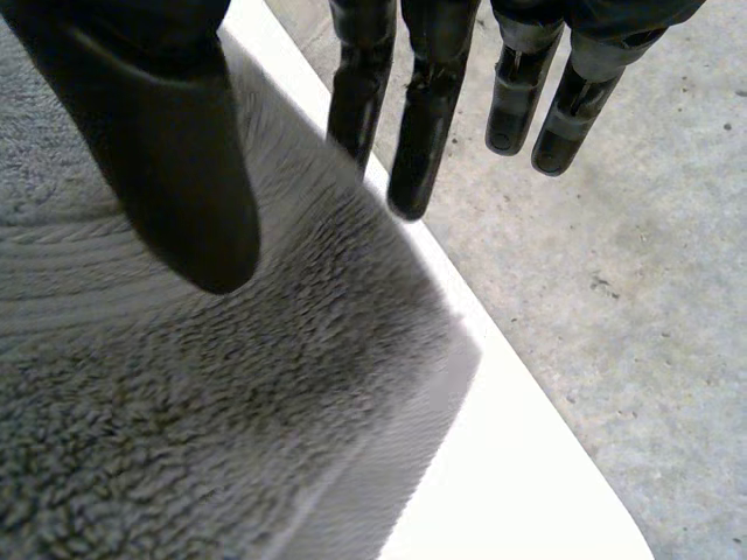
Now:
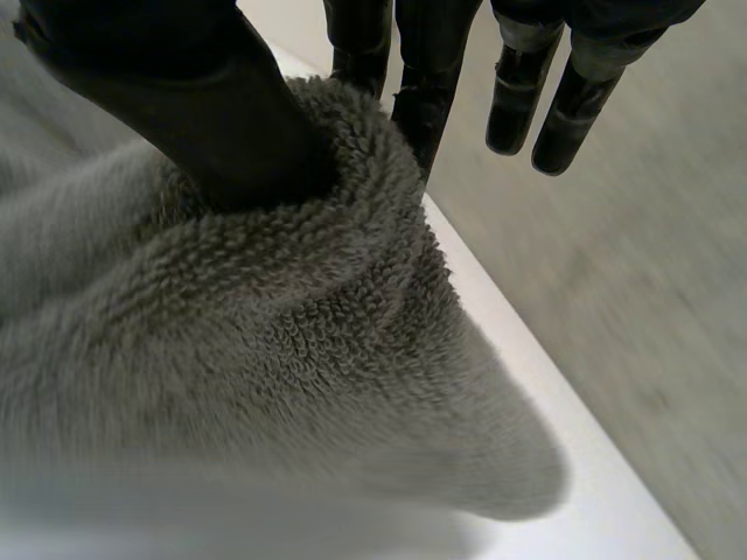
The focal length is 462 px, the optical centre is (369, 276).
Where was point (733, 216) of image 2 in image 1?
out of view
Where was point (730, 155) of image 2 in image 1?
out of view
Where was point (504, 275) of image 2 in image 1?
[295, 18]
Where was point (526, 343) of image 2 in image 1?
[313, 87]
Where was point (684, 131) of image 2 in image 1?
out of view
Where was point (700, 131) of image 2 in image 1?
out of view
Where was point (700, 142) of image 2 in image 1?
out of view
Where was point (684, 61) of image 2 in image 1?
out of view
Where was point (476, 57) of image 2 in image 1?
out of view
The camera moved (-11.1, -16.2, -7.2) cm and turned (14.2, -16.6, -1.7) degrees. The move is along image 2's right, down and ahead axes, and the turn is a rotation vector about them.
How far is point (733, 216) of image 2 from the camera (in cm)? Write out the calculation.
Same point in image 1: out of view, so can't triangulate
Depth ≈ 50.6 cm
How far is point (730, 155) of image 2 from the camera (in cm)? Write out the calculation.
Same point in image 1: out of view, so can't triangulate
Depth ≈ 51.6 cm
